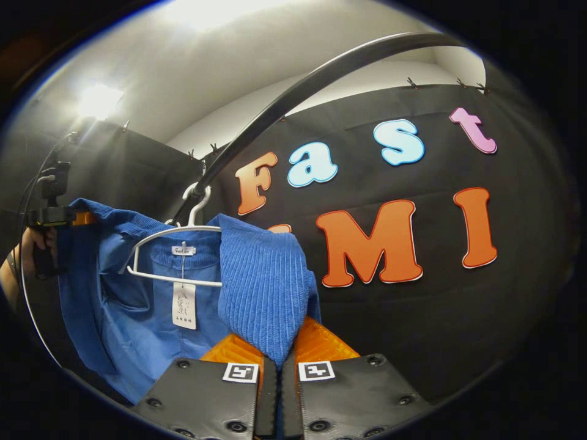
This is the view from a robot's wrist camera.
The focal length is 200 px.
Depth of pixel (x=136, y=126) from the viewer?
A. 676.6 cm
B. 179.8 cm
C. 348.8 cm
B
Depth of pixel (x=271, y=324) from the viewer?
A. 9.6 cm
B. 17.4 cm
A
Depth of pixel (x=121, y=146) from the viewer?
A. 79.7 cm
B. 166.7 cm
A
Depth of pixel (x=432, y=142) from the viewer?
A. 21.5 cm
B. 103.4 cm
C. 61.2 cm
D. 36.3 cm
C
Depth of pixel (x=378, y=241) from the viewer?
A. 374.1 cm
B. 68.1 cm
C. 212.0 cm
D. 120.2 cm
B
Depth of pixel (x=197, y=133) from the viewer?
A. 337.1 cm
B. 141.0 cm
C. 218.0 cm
C
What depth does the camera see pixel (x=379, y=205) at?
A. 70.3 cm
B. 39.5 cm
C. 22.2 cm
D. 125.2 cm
A
